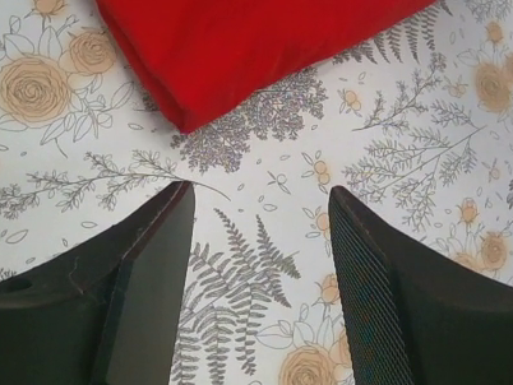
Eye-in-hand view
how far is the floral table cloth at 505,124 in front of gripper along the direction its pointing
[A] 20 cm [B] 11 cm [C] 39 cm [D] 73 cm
A
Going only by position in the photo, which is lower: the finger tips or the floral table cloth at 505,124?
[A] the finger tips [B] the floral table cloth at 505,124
A
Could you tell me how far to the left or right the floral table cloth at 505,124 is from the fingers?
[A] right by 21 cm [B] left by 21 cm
A
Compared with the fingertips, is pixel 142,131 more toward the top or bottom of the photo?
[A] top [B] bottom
A
